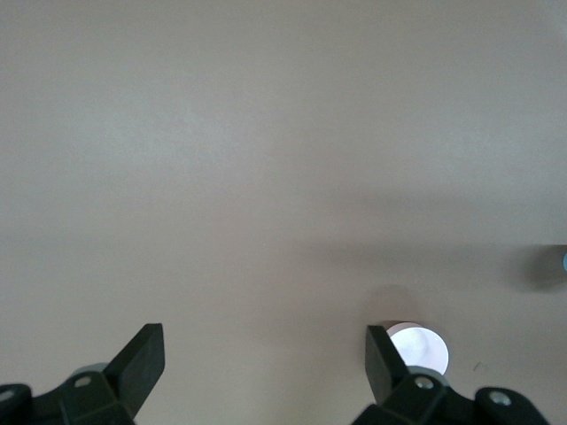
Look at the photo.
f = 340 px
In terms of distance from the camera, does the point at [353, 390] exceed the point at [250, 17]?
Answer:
Yes
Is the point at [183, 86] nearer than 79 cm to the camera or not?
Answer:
Yes
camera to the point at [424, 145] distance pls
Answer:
Roughly 57.9 cm.
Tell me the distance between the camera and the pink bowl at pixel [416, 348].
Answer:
Approximately 61.6 cm.
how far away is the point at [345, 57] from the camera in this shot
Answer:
I'd estimate 56.0 cm.
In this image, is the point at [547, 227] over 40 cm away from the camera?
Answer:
Yes
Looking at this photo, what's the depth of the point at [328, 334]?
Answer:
About 62.5 cm from the camera.
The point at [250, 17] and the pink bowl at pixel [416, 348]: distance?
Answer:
Straight line: 63.7 cm.
